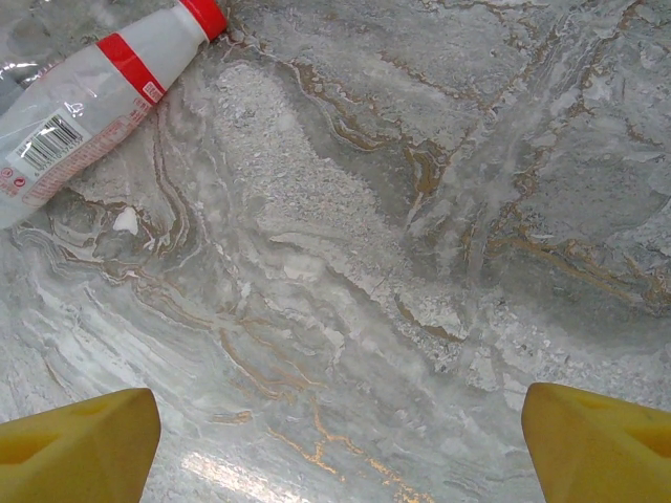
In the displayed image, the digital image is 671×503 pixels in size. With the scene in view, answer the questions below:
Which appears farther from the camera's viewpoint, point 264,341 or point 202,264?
point 202,264

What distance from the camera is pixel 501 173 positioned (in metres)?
0.21

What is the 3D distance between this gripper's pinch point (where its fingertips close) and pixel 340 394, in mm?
125

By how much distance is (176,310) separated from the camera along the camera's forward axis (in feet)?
0.82

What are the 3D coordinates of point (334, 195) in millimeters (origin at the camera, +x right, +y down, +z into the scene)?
(-1, -32, 234)

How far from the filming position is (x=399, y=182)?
0.22 meters

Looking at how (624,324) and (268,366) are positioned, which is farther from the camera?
(268,366)

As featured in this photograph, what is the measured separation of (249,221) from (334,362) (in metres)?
0.10

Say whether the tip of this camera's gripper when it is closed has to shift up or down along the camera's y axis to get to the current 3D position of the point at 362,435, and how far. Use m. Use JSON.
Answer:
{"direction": "down", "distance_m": 0.057}

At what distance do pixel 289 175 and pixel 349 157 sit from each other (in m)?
0.04

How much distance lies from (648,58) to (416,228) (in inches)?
5.49

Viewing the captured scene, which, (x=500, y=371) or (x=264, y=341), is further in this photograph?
(x=264, y=341)

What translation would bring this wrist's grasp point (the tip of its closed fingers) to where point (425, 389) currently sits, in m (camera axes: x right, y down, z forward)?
(0.042, 0.032, 0.107)

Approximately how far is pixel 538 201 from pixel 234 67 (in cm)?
20.8

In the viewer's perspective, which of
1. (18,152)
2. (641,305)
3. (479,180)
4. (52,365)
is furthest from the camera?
(52,365)

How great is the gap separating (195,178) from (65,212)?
0.11 meters

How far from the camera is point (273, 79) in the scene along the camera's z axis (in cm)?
26.2

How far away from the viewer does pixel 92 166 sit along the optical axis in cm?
29.4

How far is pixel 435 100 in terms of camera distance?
227mm

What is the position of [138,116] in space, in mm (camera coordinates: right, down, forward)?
(-130, -89, 267)

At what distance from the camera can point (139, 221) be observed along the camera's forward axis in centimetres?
27.1

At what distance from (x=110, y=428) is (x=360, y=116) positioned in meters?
0.20

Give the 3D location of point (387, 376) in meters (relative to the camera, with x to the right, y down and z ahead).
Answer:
(0.025, 0.063, 0.207)

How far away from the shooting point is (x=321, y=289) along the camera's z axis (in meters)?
0.23

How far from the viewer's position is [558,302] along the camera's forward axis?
19.0cm

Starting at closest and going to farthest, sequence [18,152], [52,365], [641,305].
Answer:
1. [641,305]
2. [18,152]
3. [52,365]

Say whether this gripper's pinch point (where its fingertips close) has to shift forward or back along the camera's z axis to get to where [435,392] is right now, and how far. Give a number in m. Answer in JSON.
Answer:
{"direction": "forward", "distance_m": 0.105}
